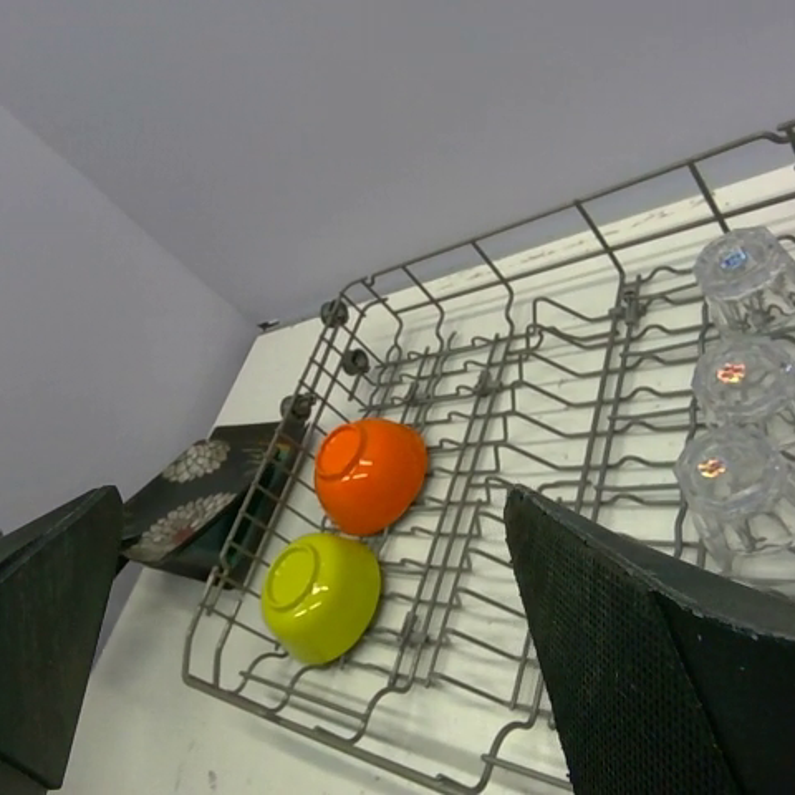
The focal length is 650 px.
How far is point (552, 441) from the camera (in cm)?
50.9
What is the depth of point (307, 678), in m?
0.55
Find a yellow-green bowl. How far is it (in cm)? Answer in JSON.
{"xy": [322, 588], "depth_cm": 51.4}
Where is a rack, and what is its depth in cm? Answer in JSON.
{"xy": [539, 343], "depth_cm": 57.7}
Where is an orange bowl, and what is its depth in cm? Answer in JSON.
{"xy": [370, 459], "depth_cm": 56.4}
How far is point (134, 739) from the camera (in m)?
0.67
